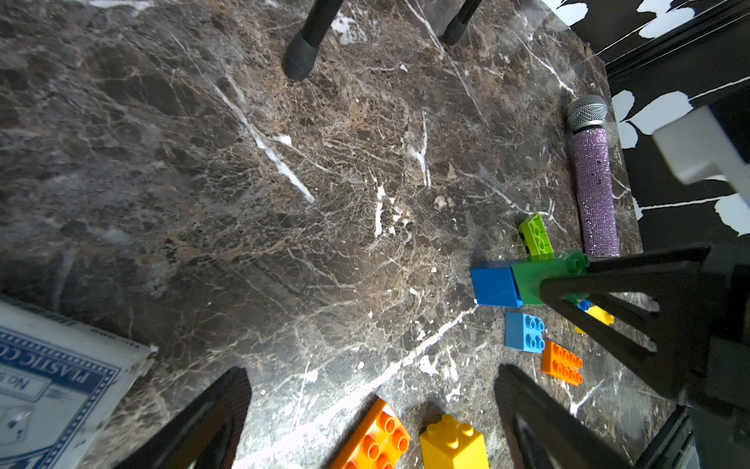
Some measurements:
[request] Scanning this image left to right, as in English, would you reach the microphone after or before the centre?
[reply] after
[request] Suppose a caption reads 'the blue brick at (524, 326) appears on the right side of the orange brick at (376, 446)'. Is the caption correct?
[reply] yes
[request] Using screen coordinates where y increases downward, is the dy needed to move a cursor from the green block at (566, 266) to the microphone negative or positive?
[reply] negative
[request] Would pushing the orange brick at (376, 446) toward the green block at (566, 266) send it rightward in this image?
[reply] yes
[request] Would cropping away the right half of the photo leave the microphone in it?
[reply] no
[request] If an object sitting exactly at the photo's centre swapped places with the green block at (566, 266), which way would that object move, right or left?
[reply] right
